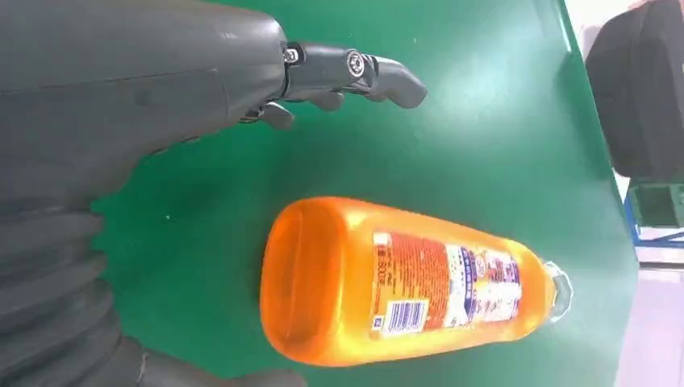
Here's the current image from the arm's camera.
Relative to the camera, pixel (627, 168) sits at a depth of 53 centimeters.
